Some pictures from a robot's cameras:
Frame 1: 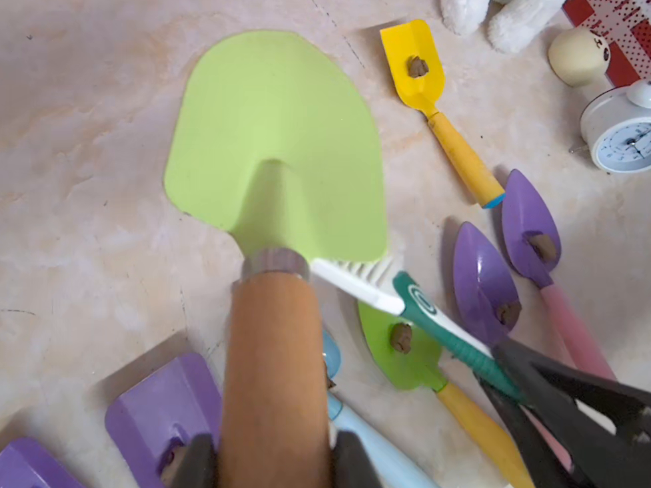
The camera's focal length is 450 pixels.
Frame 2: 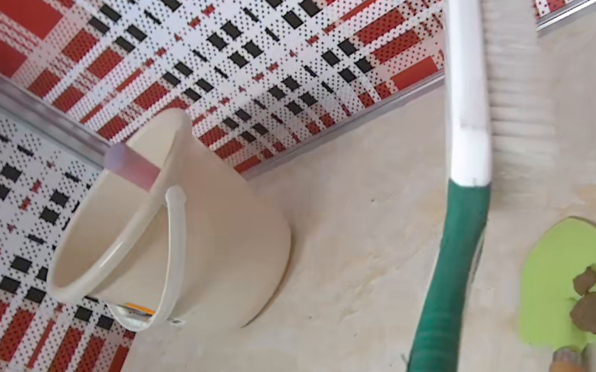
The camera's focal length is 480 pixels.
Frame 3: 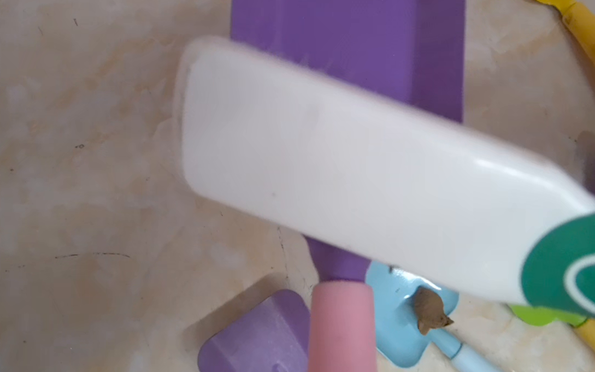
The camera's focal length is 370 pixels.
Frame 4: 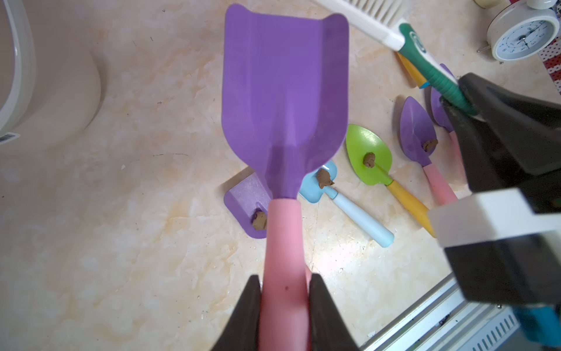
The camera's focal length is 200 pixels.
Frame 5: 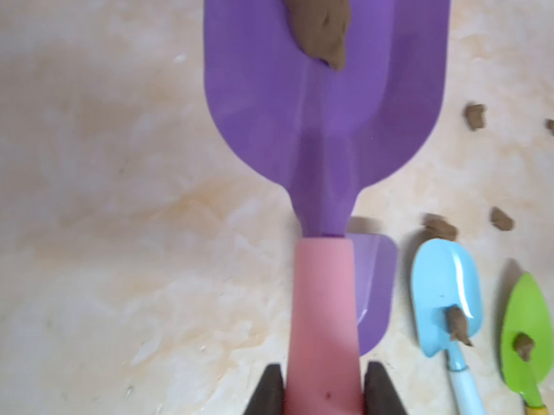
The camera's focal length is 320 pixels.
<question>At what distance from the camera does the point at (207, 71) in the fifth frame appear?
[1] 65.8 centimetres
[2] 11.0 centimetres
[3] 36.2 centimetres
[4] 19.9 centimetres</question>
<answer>[2]</answer>
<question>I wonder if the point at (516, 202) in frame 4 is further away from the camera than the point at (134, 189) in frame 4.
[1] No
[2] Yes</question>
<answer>[1]</answer>
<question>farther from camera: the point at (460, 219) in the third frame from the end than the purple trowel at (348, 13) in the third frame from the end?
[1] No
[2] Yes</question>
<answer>[1]</answer>
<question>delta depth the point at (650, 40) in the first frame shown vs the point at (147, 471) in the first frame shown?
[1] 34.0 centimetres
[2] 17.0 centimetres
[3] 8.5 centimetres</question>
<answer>[1]</answer>
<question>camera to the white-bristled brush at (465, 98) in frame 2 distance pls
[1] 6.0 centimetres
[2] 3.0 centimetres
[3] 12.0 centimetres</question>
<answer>[3]</answer>
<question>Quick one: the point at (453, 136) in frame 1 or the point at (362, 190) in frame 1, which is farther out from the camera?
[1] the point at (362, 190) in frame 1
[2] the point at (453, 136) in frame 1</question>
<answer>[2]</answer>
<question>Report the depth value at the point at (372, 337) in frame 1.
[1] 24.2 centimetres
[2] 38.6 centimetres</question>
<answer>[2]</answer>
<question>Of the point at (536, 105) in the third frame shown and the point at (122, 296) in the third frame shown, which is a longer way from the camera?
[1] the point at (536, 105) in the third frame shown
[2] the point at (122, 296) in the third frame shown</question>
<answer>[1]</answer>
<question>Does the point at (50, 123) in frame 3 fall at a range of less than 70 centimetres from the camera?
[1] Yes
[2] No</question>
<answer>[1]</answer>
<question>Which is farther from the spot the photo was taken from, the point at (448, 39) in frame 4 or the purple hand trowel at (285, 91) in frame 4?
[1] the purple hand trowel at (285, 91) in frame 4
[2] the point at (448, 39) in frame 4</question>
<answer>[2]</answer>
